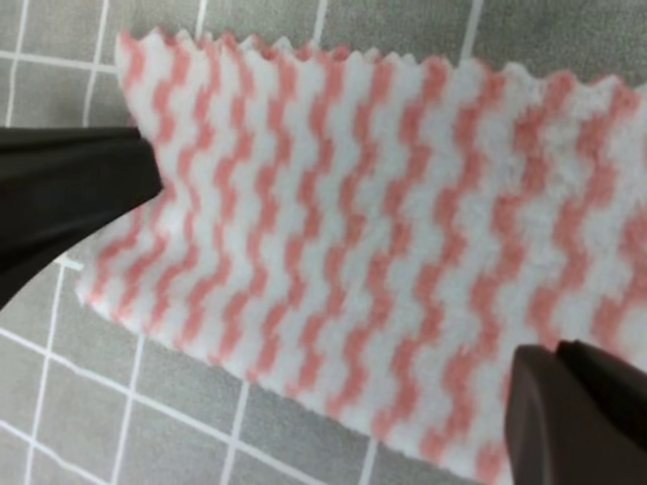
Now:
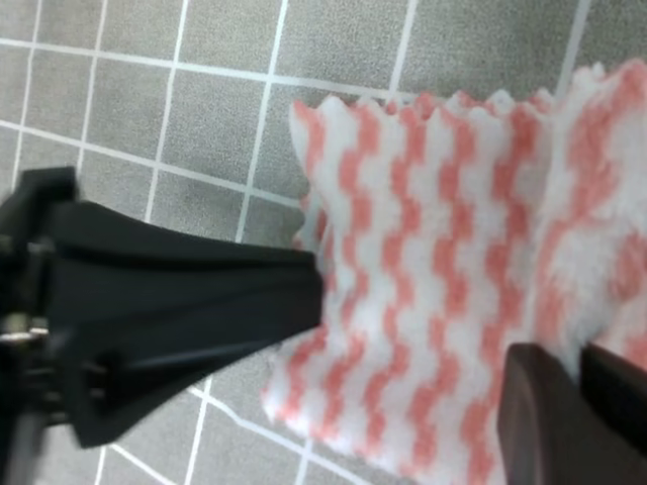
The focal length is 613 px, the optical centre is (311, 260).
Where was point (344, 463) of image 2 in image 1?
[160, 398]
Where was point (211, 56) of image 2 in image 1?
[47, 45]
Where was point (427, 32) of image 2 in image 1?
[213, 26]
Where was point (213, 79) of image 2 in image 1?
[49, 66]
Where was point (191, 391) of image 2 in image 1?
[37, 349]
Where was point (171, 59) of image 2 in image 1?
[13, 48]
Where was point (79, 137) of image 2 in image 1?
out of view
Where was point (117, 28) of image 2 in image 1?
out of view
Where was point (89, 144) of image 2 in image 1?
out of view
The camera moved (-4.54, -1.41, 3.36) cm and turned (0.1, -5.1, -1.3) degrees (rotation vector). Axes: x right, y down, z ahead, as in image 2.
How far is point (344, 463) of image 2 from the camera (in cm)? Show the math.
Match in image 1: (160, 398)
Lens distortion: small
With the camera's turn undone = (160, 398) rotated by (-0.1, 5.1, 1.3) degrees = (214, 394)
Disparity in x = 214 - 344 = -130 px
Pixels from centre = 214 - 311 = -97 px
Depth = (focal length · move right - pixels from centre · move ahead) / disparity = (613 · (-4.54) - (-97) · 3.36) / (-130) = (-2783.02 - (-325.92)) / (-130) = -2457.1 / (-130) = 18.9 cm
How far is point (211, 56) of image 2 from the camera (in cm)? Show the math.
Match in image 1: (47, 45)
Lens distortion: small
With the camera's turn undone = (47, 45) rotated by (-0.1, 5.1, 1.3) degrees = (114, 48)
Disparity in x = 114 - 211 = -97 px
Pixels from centre = 114 - 311 = -197 px
Depth = (focal length · move right - pixels from centre · move ahead) / disparity = (613 · (-4.54) - (-197) · 3.36) / (-97) = (-2783.02 - (-661.92)) / (-97) = -2121.1 / (-97) = 21.9 cm
